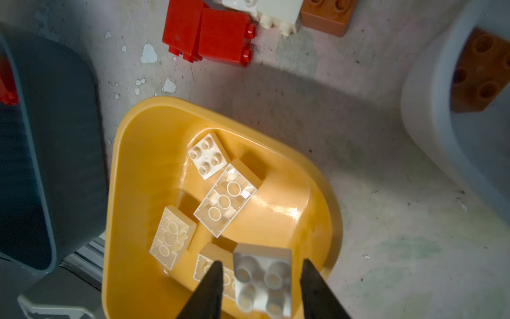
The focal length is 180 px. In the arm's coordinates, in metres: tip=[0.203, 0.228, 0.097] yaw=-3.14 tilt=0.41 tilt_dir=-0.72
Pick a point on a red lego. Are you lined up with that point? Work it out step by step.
Red lego: at (229, 30)
Going straight down, the gripper lands at: (283, 204)
Error right in the image: about -0.044 m
Error up in the image: about 0.137 m
Image right, in the arm's axes = (cos(yaw), sin(yaw)) = (cos(-3.14), sin(-3.14)) = (-1.000, -0.002)
Image up, in the arm's axes = (-sin(yaw), cos(yaw)) = (0.002, -1.000)
Move = error right * image right + error up * image up = -0.044 * (-1.000, -0.002) + 0.137 * (0.002, -1.000) = (0.044, -0.137) m
New position = tip + move = (0.203, 0.228) + (0.044, -0.137) = (0.247, 0.091) m
Distance to move = sqrt(0.044^2 + (-0.137)^2) = 0.144 m
Lined up (within 0.02 m)? 0.144 >= 0.02, so no
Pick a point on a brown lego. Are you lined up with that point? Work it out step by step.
Brown lego: at (326, 16)
Going straight down, the gripper lands at: (283, 204)
Error right in the image: about 0.027 m
Error up in the image: about 0.134 m
Image right, in the arm's axes = (cos(yaw), sin(yaw)) = (cos(-3.14), sin(-3.14)) = (-1.000, -0.002)
Image up, in the arm's axes = (-sin(yaw), cos(yaw)) = (0.002, -1.000)
Move = error right * image right + error up * image up = 0.027 * (-1.000, -0.002) + 0.134 * (0.002, -1.000) = (-0.027, -0.134) m
New position = tip + move = (0.203, 0.228) + (-0.027, -0.134) = (0.176, 0.094) m
Distance to move = sqrt((-0.027)^2 + (-0.134)^2) = 0.137 m
Lined up (within 0.02 m)? 0.137 >= 0.02, so no
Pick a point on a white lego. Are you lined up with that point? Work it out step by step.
White lego: at (176, 228)
Going straight down, the gripper lands at: (283, 204)
Error right in the image: about -0.109 m
Error up in the image: about -0.030 m
Image right, in the arm's axes = (cos(yaw), sin(yaw)) = (cos(-3.14), sin(-3.14)) = (-1.000, -0.002)
Image up, in the arm's axes = (-sin(yaw), cos(yaw)) = (0.002, -1.000)
Move = error right * image right + error up * image up = -0.109 * (-1.000, -0.002) + (-0.030) * (0.002, -1.000) = (0.109, 0.030) m
New position = tip + move = (0.203, 0.228) + (0.109, 0.030) = (0.312, 0.258) m
Distance to move = sqrt(0.109^2 + 0.030^2) = 0.113 m
Lined up (within 0.02 m)? 0.113 >= 0.02, so no
